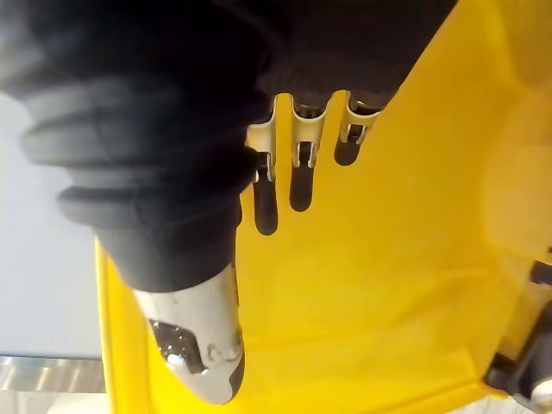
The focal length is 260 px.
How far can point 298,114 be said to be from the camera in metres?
0.124

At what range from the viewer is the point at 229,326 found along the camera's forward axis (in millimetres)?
71

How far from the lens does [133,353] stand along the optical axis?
14.3 centimetres

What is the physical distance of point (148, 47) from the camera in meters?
0.041

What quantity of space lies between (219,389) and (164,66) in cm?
8.3

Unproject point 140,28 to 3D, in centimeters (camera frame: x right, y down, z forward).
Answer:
(-1.9, -2.7, 3.9)

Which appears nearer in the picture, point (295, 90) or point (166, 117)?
point (166, 117)

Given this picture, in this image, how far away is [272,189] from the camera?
15.0 cm

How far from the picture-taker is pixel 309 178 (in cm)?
15.8

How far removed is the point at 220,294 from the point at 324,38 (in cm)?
6.5

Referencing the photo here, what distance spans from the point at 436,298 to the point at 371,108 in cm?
21.6

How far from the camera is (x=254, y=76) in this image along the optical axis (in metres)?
0.055

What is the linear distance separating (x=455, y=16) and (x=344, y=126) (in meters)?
0.140

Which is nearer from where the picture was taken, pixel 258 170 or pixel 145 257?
pixel 145 257

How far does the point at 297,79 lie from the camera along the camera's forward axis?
0.236ft

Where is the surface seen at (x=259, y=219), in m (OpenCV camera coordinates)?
(-0.006, 0.003, 0.160)

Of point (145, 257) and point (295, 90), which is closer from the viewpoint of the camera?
point (145, 257)

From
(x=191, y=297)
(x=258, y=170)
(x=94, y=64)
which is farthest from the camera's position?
(x=258, y=170)

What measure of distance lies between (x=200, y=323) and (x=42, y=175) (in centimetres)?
16.7

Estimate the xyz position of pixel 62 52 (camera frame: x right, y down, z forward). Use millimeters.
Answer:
(-30, -24, 38)

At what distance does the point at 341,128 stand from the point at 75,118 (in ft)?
0.397

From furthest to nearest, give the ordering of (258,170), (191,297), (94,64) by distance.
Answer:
(258,170)
(191,297)
(94,64)

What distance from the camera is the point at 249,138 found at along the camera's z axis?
0.124m
